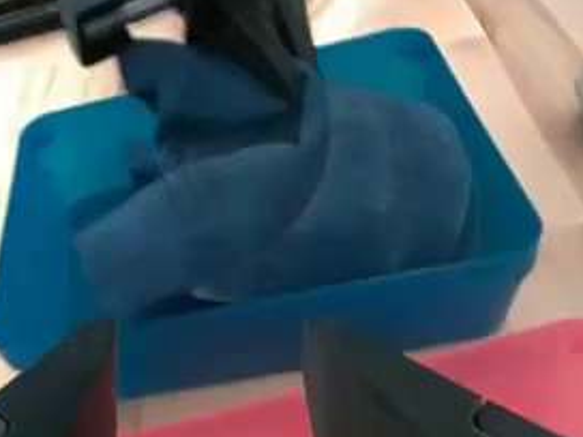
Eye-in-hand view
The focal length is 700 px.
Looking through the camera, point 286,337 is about 0.315 metres away.
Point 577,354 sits 0.284 metres from the camera.
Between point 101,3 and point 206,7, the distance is 0.050 metres.
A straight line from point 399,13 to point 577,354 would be 0.349 metres long.
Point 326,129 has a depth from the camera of 0.327 metres.
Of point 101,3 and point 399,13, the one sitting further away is point 399,13.
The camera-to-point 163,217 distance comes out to 0.299 metres.
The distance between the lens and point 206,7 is 0.331 metres.
